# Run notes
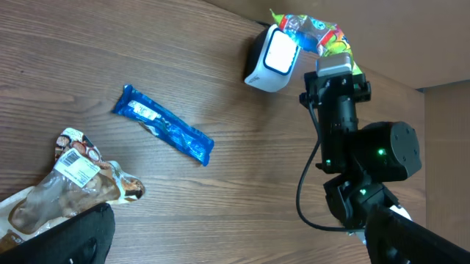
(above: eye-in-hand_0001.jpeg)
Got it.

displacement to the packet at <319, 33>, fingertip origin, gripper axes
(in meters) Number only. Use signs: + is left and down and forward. (-0.127, -0.049, +0.323)
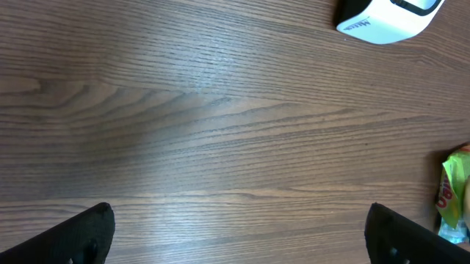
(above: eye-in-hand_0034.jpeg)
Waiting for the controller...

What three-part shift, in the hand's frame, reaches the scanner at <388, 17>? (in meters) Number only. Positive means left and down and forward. (-0.164, -0.071, +0.211)
